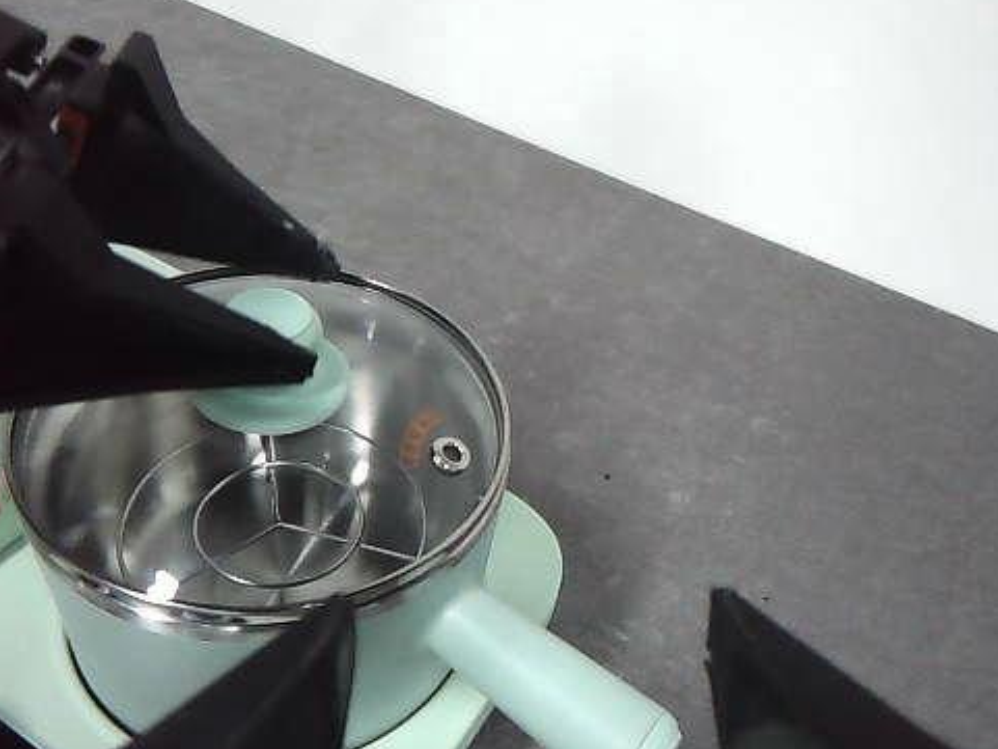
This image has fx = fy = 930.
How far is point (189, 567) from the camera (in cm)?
30.6
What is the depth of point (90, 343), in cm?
22.4
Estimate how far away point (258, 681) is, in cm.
9.5
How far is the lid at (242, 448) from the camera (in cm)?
28.8
